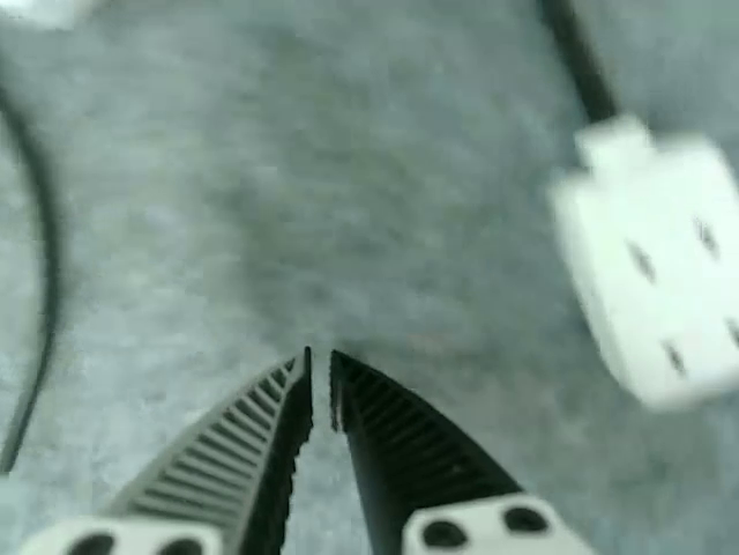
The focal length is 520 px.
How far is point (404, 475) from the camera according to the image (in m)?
0.08

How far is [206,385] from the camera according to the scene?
0.14 meters

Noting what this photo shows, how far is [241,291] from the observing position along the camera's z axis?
14.1cm

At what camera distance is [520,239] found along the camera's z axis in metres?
0.13

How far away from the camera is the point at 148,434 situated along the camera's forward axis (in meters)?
0.15

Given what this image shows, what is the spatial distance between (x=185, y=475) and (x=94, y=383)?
0.264ft

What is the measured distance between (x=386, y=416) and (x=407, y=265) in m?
0.05

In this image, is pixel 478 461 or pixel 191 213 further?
pixel 191 213

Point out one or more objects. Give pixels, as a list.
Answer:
- outlet block (652, 266)

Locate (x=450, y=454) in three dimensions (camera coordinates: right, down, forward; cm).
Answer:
(1.6, 3.1, 8.9)

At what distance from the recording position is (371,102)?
0.421 feet

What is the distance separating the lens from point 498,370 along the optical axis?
5.33 inches

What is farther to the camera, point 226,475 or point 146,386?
point 146,386

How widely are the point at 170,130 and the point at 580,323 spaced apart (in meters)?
0.11

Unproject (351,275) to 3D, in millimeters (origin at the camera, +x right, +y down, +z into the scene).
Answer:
(-2, 1, 139)

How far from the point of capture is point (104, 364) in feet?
0.48

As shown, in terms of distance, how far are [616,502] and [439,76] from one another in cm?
11.9

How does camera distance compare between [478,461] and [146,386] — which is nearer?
[478,461]
